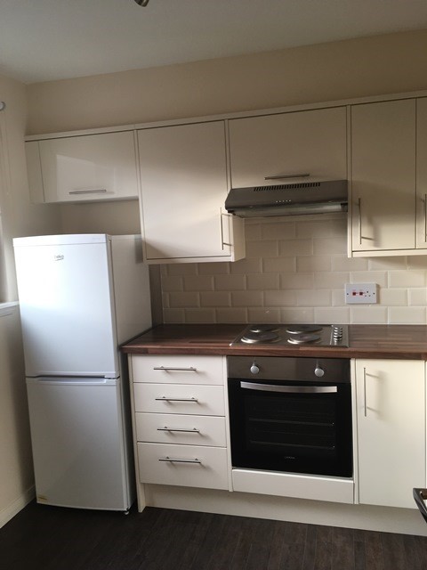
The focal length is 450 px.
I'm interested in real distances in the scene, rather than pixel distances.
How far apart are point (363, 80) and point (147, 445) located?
2333 millimetres

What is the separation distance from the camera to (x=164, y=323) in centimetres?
299

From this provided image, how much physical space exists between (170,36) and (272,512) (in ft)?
8.42

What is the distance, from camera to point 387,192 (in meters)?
2.31

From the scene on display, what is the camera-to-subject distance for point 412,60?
2.38 m

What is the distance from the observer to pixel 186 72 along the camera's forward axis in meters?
2.67

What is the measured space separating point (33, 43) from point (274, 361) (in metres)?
2.04

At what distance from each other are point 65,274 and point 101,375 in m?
0.57

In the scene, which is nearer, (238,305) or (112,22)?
(112,22)

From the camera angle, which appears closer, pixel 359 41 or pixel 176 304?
pixel 359 41

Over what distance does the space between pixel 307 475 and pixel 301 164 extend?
5.28 ft

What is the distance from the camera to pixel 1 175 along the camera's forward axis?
258cm

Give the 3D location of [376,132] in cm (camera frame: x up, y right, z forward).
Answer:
(78, 84, 229)

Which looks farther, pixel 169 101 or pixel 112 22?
pixel 169 101

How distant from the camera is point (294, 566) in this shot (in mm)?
2035

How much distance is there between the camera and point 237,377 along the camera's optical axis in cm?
230

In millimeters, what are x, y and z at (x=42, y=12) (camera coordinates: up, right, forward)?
(1228, -774, 2018)

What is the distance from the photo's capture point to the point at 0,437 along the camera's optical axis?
97.8 inches

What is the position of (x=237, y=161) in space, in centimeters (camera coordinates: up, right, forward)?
(68, 14, 247)

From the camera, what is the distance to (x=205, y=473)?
2393 millimetres

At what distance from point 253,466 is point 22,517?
1358 millimetres
